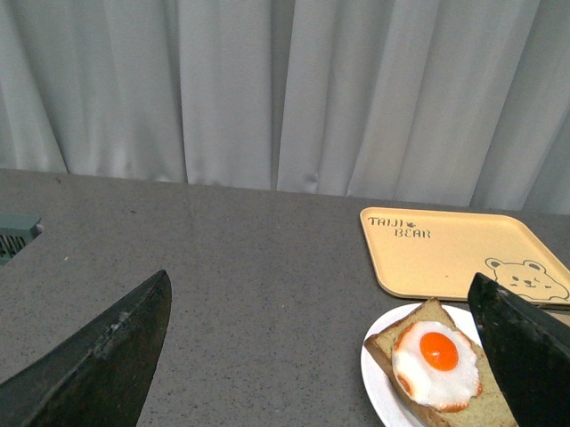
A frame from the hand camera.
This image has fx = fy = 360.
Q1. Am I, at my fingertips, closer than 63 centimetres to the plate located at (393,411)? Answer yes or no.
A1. Yes

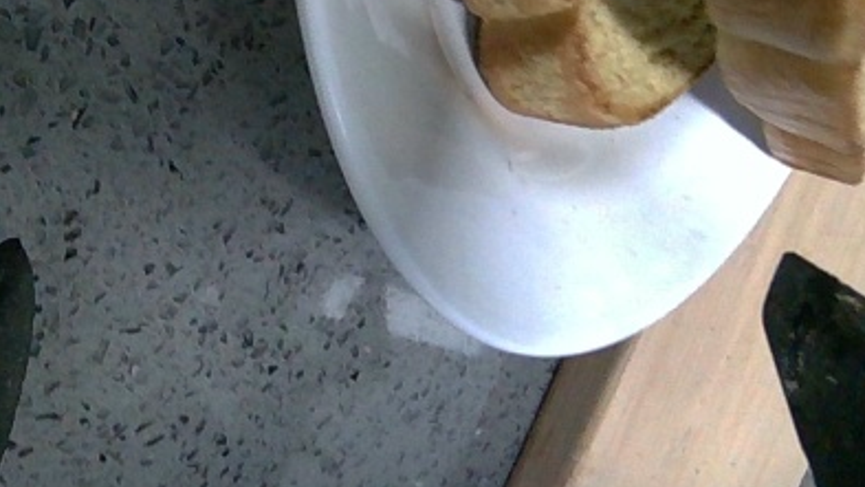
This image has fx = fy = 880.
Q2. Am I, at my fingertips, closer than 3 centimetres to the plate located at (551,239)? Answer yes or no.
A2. No

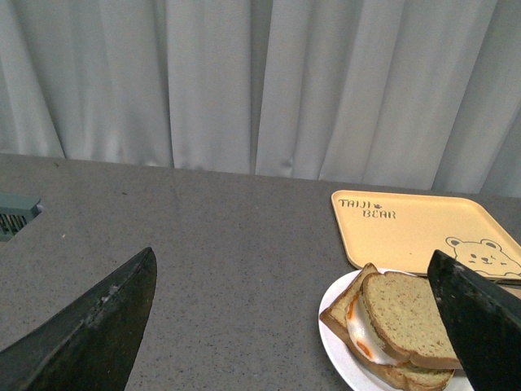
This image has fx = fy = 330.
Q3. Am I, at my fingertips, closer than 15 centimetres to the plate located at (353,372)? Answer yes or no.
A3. No

